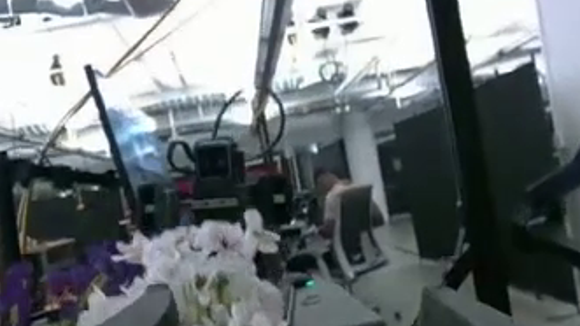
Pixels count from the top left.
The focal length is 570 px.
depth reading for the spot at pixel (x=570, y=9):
4235 mm.
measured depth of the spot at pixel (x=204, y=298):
347 mm.
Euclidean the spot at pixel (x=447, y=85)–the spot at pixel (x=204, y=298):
564 mm.
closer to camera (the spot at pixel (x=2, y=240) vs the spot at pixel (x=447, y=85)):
The spot at pixel (x=447, y=85).
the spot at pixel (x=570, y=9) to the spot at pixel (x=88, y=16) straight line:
3440 mm.
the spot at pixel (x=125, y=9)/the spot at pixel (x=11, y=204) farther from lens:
The spot at pixel (x=125, y=9).
